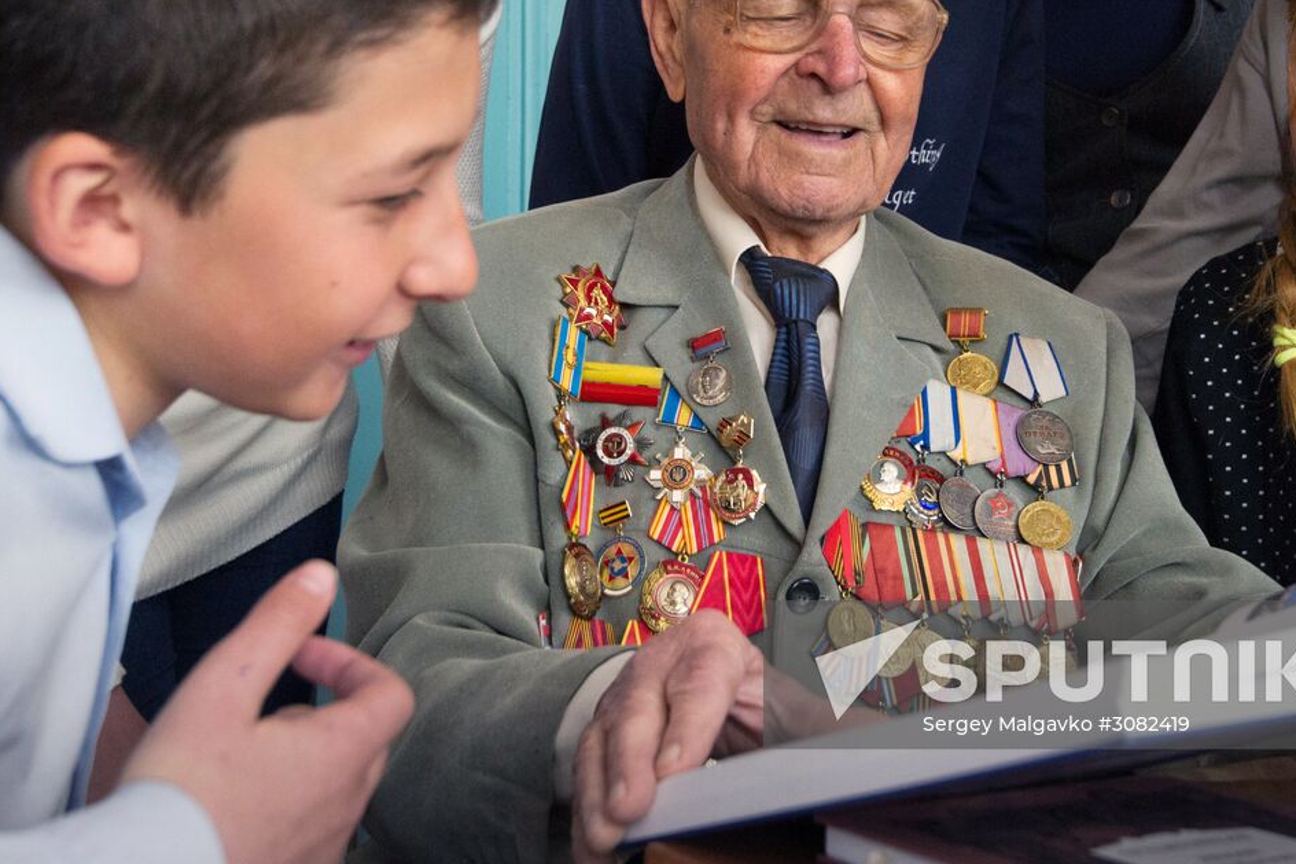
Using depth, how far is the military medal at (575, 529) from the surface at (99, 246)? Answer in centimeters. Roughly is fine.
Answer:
44 cm
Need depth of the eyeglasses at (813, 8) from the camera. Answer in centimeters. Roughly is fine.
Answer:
169 cm
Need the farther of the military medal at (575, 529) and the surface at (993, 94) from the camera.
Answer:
The surface at (993, 94)
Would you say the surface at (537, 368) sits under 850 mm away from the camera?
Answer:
No
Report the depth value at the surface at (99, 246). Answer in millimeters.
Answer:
1186 mm
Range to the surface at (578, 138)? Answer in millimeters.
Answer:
2006 mm
